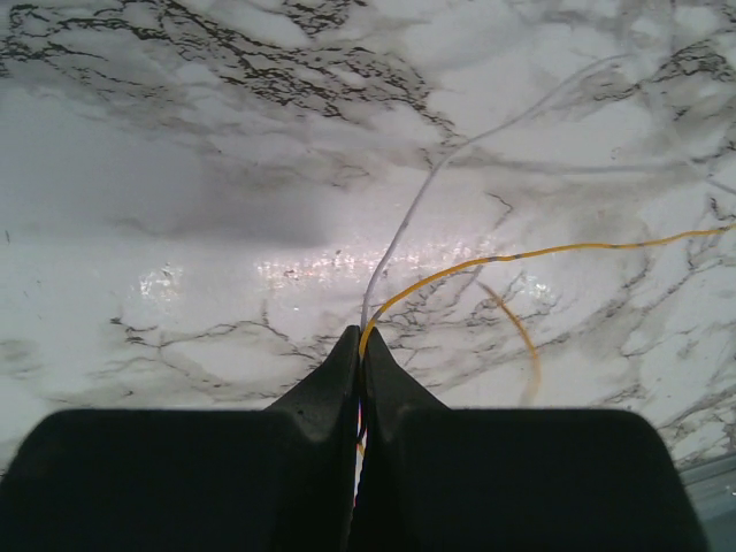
[INFO] the point at <54, 396> observed depth: 167 millimeters
[INFO] the point at <143, 84> camera depth: 125 millimeters
[INFO] true distance the point at <589, 44> to the point at <54, 396>: 234 millimeters
[INFO] the point at <589, 44> camera depth: 159 millimeters
[INFO] the point at <79, 146>/the point at <263, 339> closer to camera: the point at <79, 146>
